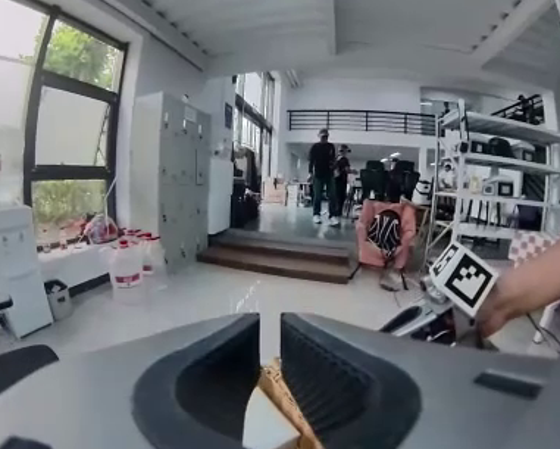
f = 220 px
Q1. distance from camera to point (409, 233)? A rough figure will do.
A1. 2.2 meters

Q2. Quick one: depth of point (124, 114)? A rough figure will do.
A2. 1.9 meters

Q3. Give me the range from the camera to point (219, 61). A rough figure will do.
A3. 2.7 meters

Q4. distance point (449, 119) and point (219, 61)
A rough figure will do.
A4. 3.2 meters

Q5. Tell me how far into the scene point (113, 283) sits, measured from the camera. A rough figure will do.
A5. 1.5 meters

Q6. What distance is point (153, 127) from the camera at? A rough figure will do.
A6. 1.8 meters

